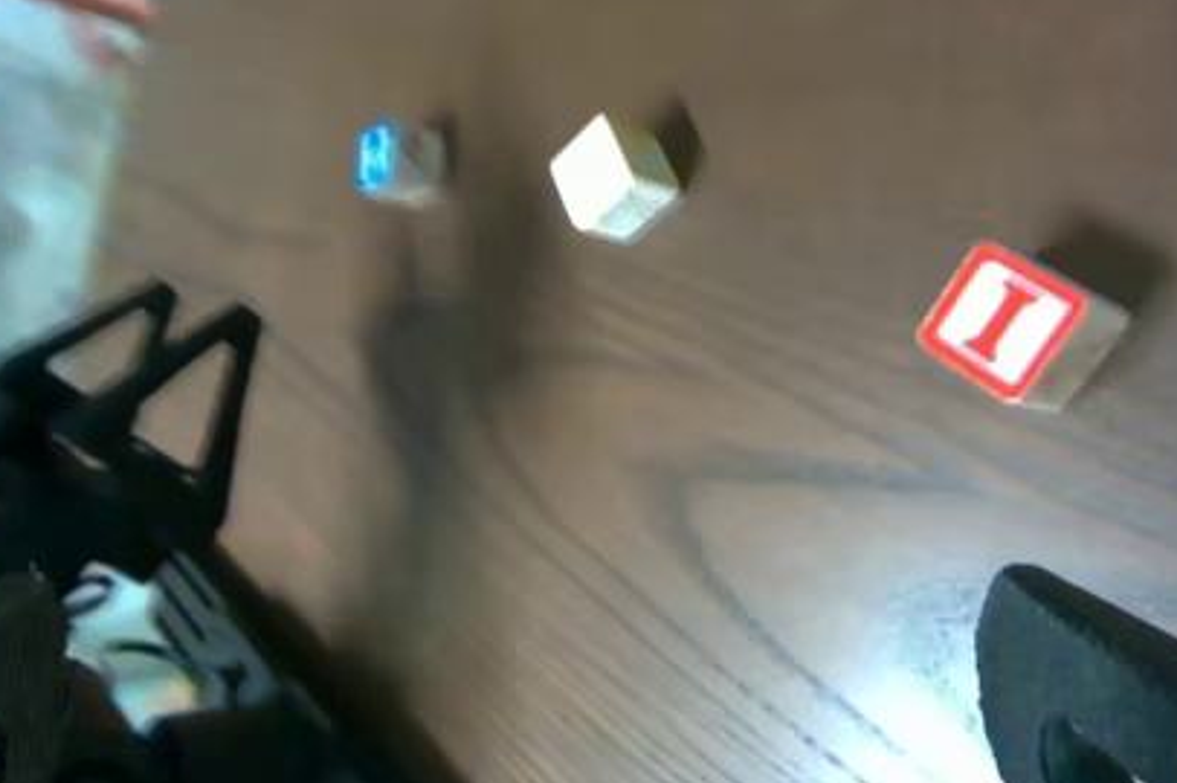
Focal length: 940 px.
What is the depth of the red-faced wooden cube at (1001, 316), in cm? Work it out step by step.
Physical size ≈ 4.1 cm
Opposite edges: (948, 283), (1090, 373)
Size in the image = √((1090 - 948)² + (373 - 283)²) = 168 px
Depth = focal length · physical size / size in the image = 940 · 4.1 / 168 = 22.9 cm
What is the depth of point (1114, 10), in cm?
24.1
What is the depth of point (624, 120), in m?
0.370
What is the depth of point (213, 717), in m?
0.431
